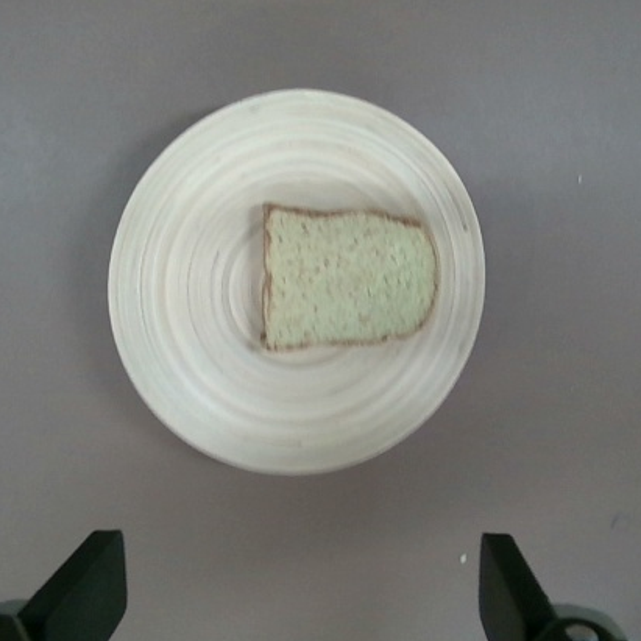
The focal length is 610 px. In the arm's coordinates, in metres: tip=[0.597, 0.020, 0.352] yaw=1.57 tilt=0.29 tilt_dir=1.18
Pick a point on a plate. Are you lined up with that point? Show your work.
Plate: pixel (312, 410)
Spot straight below the gripper: (213, 339)
Error right in the picture ≈ 0.080 m
Error up in the picture ≈ -0.069 m
Picture right, in the arm's axes = (cos(yaw), sin(yaw)) = (cos(1.57), sin(1.57)) = (0.001, 1.000)
Picture up, in the arm's axes = (-sin(yaw), cos(yaw)) = (-1.000, 0.001)
Move = error right × picture right + error up × picture up = 0.080 × (0.001, 1.000) + (-0.069) × (-1.000, 0.001) = (0.069, 0.080) m
Target = tip + move = (0.597, 0.020) + (0.069, 0.080) = (0.666, 0.100) m
Distance to move = √(0.069² + 0.080²) = 0.106 m
Lined up (within 0.02 m)? 0.106 ≥ 0.02, so no
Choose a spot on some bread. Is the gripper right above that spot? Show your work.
Bread: pixel (351, 275)
Spot straight below the gripper: (213, 339)
Error right in the picture ≈ 0.111 m
Error up in the picture ≈ 0.048 m
Picture right, in the arm's axes = (cos(yaw), sin(yaw)) = (cos(1.57), sin(1.57)) = (0.001, 1.000)
Picture up, in the arm's axes = (-sin(yaw), cos(yaw)) = (-1.000, 0.001)
Move = error right × picture right + error up × picture up = 0.111 × (0.001, 1.000) + 0.048 × (-1.000, 0.001) = (-0.048, 0.111) m
Target = tip + move = (0.597, 0.020) + (-0.048, 0.111) = (0.549, 0.131) m
Distance to move = √((-0.048)² + 0.111²) = 0.121 m
Lined up (within 0.02 m)? 0.121 ≥ 0.02, so no
